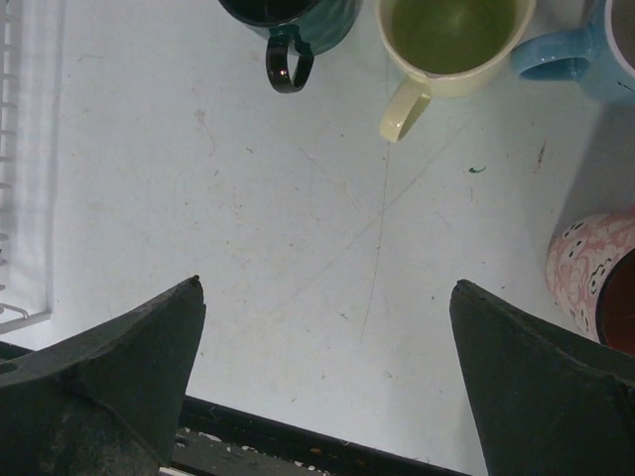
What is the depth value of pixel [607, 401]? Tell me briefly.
The camera is 64 millimeters from pixel [607, 401].
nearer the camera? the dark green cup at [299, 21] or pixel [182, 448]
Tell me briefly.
the dark green cup at [299, 21]
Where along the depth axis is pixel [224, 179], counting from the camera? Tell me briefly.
Around 382 millimeters.
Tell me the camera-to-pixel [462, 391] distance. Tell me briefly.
347 millimeters from the camera.
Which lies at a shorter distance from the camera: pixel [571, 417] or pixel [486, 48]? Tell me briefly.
Pixel [571, 417] is nearer the lens.
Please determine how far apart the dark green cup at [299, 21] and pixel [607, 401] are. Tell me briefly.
Roughly 265 millimeters.
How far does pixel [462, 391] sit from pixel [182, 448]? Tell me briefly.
Looks like 280 millimeters.
